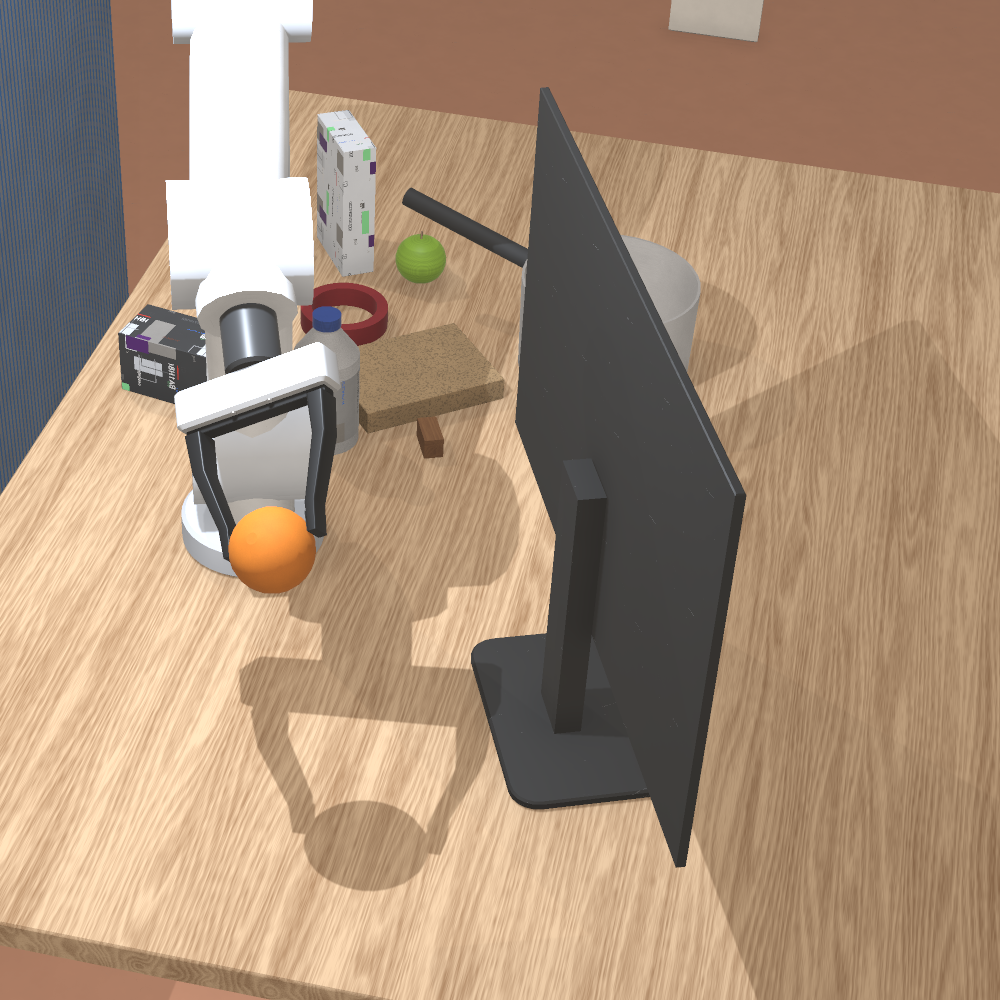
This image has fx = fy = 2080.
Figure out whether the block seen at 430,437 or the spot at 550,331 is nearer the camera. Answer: The spot at 550,331.
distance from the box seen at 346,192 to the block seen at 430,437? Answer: 0.4 meters.
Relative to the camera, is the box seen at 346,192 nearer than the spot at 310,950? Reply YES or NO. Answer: NO.
